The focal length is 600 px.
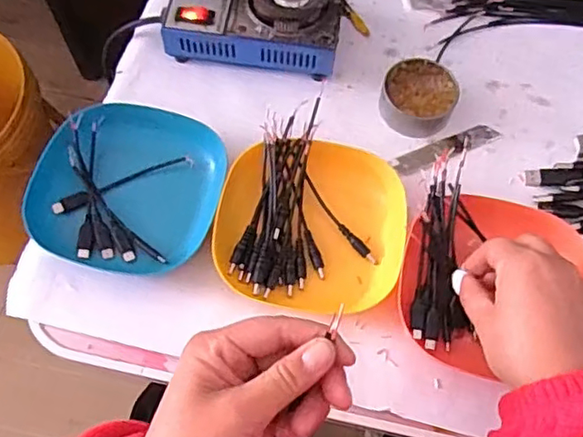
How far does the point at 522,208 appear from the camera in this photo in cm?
47.5

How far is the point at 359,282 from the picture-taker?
1.490 ft

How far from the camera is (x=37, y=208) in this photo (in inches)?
17.87

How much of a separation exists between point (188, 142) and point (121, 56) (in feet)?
0.412

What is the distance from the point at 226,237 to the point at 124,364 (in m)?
0.116

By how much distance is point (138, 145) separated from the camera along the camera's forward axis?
1.622 feet

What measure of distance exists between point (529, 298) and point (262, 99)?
11.54 inches

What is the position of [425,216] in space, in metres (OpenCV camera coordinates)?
(0.100, -0.001, 0.444)

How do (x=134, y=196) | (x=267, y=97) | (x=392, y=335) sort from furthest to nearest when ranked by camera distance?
1. (x=267, y=97)
2. (x=134, y=196)
3. (x=392, y=335)

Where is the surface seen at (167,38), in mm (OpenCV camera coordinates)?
(-106, -155, 522)

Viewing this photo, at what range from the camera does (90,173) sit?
1.575 feet

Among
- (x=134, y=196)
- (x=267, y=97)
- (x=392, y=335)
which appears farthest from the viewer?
(x=267, y=97)

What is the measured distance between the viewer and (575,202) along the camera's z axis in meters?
0.482

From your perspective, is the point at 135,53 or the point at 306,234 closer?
the point at 306,234

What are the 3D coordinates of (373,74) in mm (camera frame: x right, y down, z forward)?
(76, -131, 550)

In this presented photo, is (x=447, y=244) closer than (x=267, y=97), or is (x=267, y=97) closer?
(x=447, y=244)

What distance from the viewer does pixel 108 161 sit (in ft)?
1.602

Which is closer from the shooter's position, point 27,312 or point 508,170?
point 27,312

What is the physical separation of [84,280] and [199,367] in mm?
184

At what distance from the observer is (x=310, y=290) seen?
0.448 meters

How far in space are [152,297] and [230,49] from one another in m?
0.225

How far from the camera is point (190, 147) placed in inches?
19.48

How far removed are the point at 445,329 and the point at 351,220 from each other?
0.361 feet
